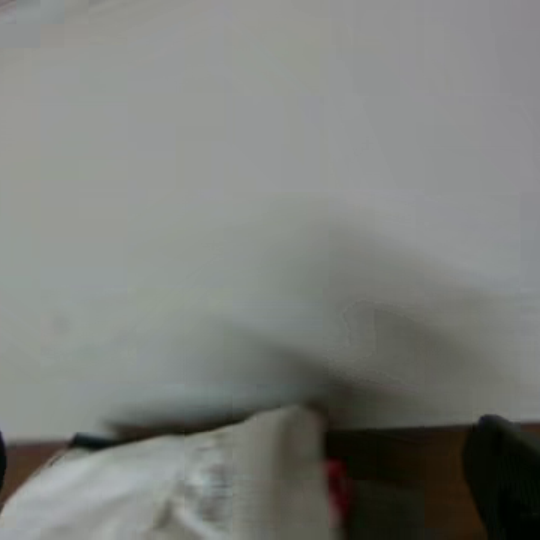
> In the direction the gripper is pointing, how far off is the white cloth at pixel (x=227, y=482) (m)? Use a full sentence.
The approach-axis offset between the TCP and the white cloth at pixel (x=227, y=482) is 0.119 m.
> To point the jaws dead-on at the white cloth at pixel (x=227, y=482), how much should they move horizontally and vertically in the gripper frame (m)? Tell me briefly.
Move the gripper 0.005 m left and 0.151 m down.
